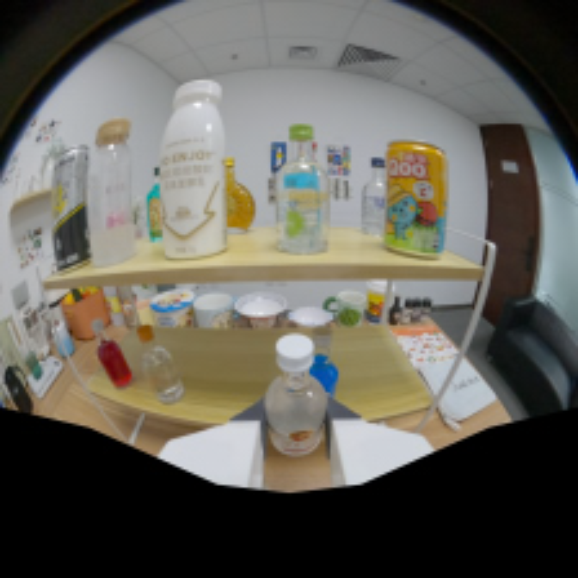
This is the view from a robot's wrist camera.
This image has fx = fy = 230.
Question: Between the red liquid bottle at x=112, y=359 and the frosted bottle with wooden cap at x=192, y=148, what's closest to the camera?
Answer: frosted bottle with wooden cap

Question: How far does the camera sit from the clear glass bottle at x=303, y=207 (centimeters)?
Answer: 14.2

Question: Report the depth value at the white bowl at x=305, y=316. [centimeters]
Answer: 66.7

